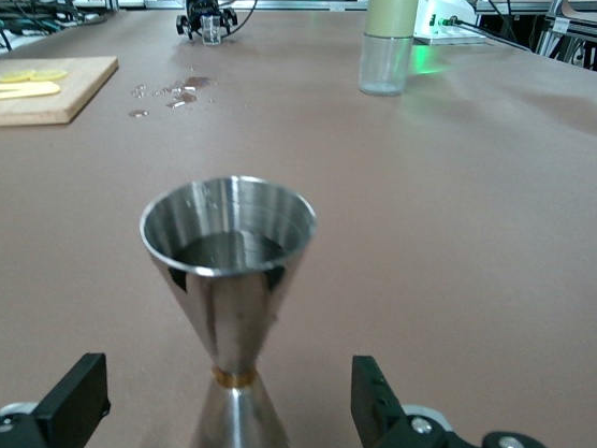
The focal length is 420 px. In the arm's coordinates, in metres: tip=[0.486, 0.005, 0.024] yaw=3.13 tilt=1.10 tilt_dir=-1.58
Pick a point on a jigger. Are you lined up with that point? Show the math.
Jigger: at (226, 239)
Where the gripper would land if lowered vertically: (230, 362)
Error right in the image: about 0.002 m
Error up in the image: about 0.003 m
Image right, in the arm's axes = (cos(yaw), sin(yaw)) = (cos(3.13), sin(3.13)) = (-1.000, 0.012)
Image up, in the arm's axes = (-sin(yaw), cos(yaw)) = (-0.012, -1.000)
Move = error right * image right + error up * image up = 0.002 * (-1.000, 0.012) + 0.003 * (-0.012, -1.000) = (-0.002, -0.003) m
Target = tip + move = (0.486, 0.005) + (-0.002, -0.003) = (0.484, 0.002) m
Distance to move = sqrt((-0.002)^2 + (-0.003)^2) = 0.004 m
Lined up (within 0.02 m)? 0.004 < 0.02, so yes
